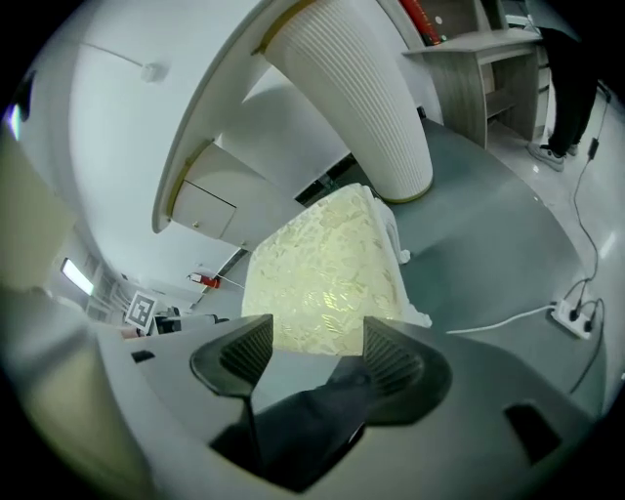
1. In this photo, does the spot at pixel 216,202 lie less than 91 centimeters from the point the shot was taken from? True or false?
True
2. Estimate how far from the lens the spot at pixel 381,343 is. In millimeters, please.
65 millimeters
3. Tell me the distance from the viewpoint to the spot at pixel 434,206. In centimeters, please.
47.4 centimeters
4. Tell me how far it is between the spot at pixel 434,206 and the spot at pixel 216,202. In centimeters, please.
83.2 centimeters
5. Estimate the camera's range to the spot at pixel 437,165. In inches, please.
20.4 inches
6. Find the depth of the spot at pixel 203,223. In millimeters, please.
485 millimeters
